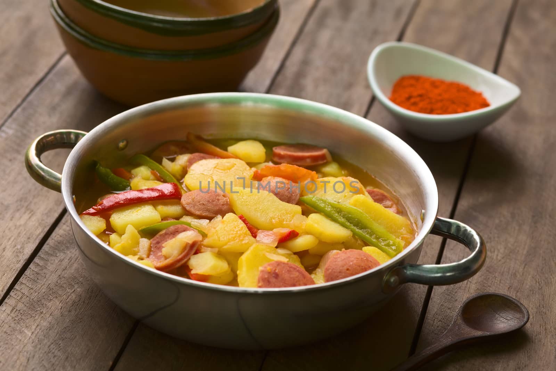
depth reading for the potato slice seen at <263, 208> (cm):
55.3
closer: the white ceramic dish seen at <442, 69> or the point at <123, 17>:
point at <123, 17>
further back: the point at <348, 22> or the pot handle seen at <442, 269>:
point at <348, 22>
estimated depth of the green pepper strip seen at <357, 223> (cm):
55.1
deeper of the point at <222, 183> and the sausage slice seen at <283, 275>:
point at <222, 183>
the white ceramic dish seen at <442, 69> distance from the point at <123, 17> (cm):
28.9
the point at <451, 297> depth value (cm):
57.2
